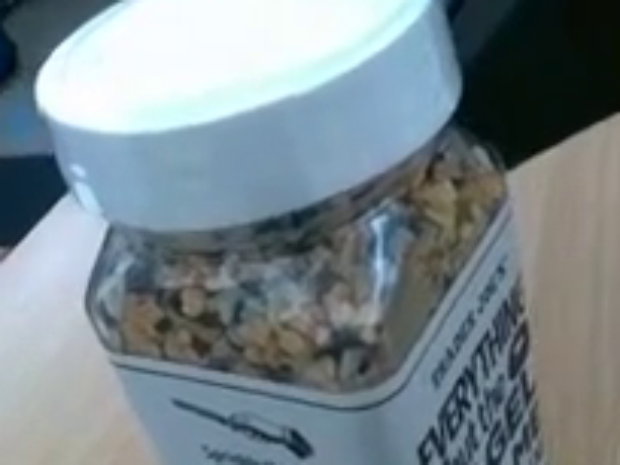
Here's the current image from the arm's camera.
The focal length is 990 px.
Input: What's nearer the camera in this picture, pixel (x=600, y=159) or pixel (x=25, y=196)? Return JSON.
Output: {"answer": "pixel (x=600, y=159)"}
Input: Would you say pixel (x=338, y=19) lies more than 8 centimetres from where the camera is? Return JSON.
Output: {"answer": true}
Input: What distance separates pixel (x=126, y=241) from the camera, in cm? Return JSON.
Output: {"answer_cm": 11.8}
